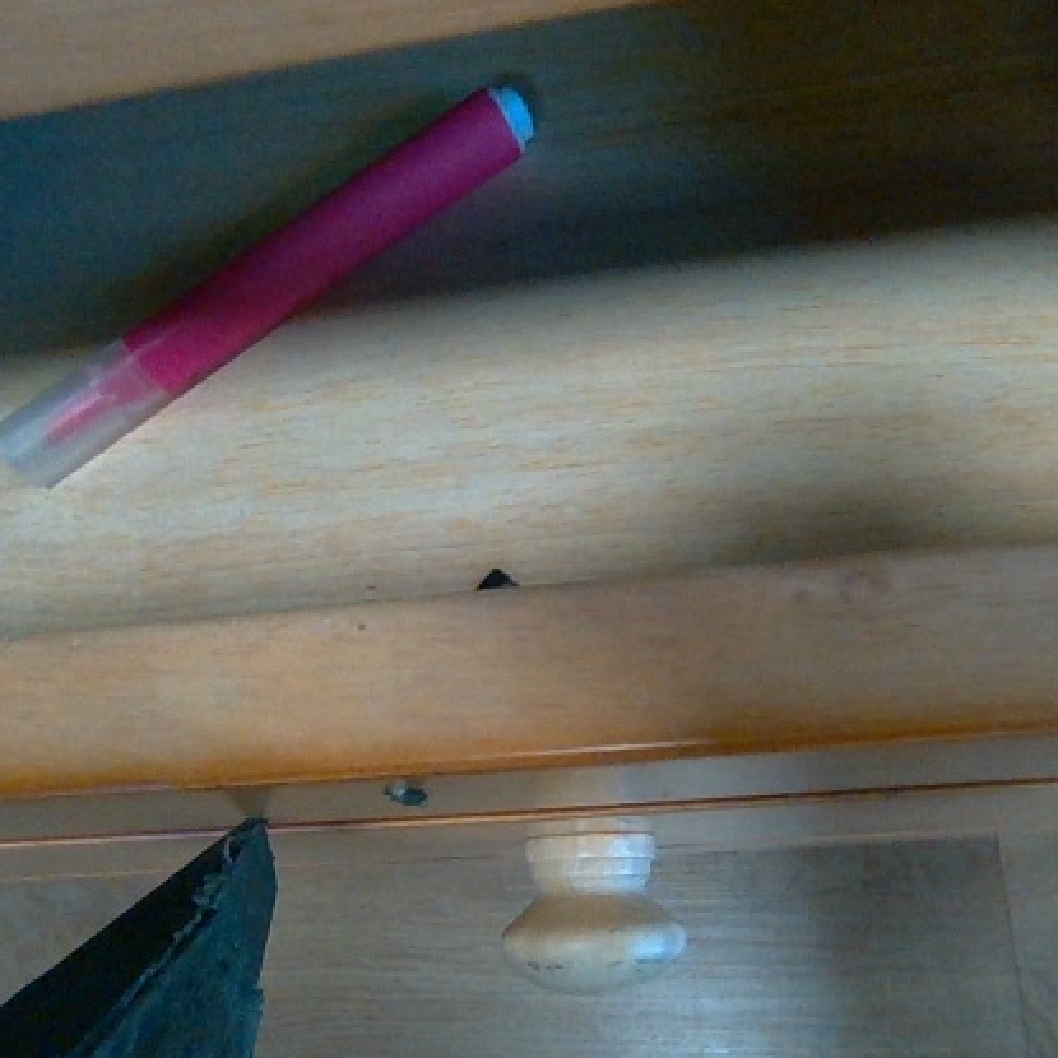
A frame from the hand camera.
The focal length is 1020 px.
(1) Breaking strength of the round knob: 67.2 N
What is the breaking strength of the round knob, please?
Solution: 67.2 N
(2) longest dimension the pink marker seen at (263, 274)
In centimetres, please. Roughly is fine. Return JSON.
Solution: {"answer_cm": 13}
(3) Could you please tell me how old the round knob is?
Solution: I can't tell from the photo.
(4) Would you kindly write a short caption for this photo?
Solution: A pink marker with a clear cap lies in an open wooden drawer.
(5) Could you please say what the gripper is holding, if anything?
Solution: Nothing that I can see.
